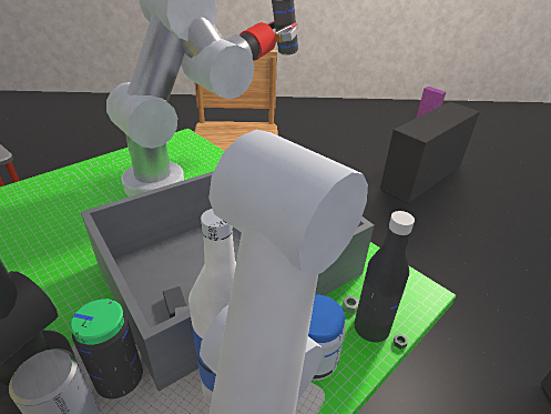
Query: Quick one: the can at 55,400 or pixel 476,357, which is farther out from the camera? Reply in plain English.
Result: Farther: pixel 476,357
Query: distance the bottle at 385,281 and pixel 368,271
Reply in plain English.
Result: Estimated: 1.2 inches.
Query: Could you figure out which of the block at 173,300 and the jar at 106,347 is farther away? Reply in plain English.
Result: The block is farther.
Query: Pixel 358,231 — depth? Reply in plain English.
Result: Around 25.7 inches.
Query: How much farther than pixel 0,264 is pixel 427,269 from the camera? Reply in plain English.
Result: About 58.7 inches further away.
